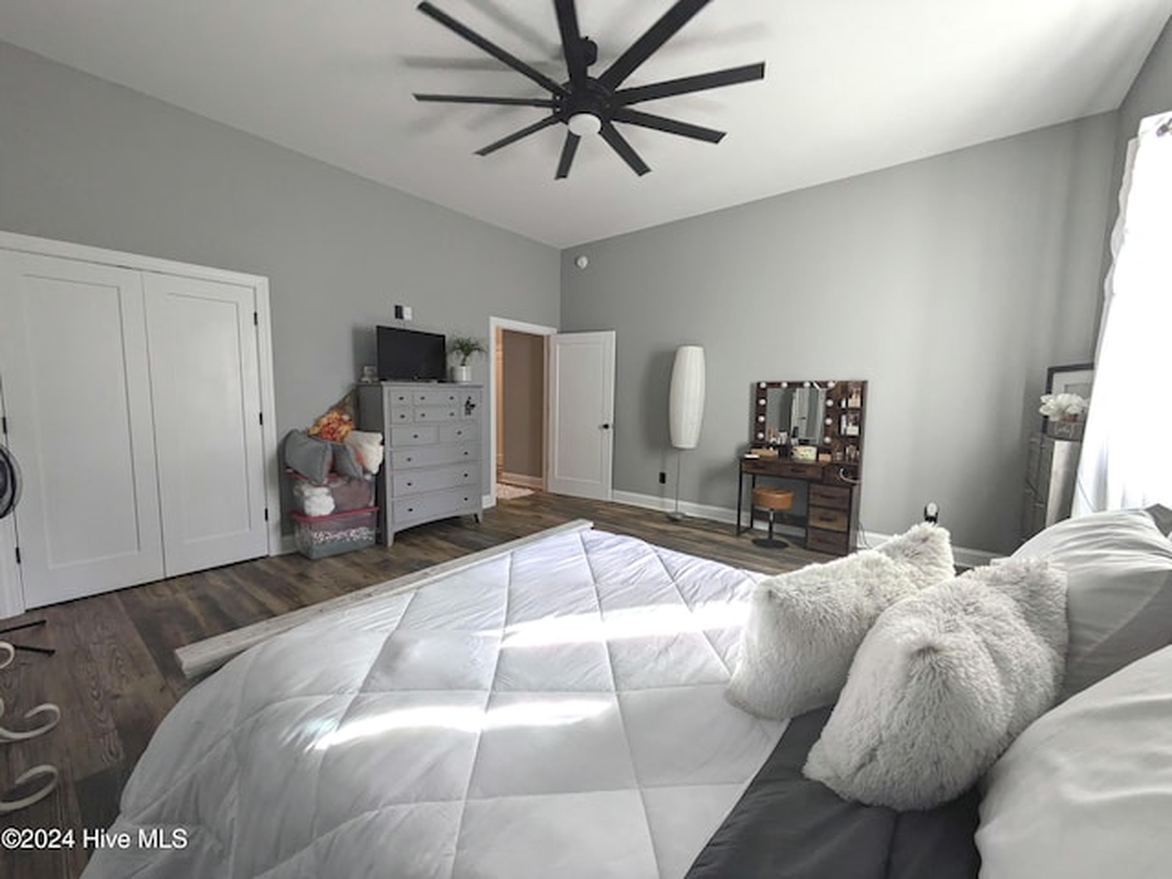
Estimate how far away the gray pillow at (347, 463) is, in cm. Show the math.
Edge pixels: (345, 443), (345, 477)
True span ≈ 24.3 cm
Span in the image = 477 − 443 = 34 px
Focal length ≈ 450 px
Depth = focal length × true span ÷ span in the image = 450 × 24.3 ÷ 34 = 321.6 cm
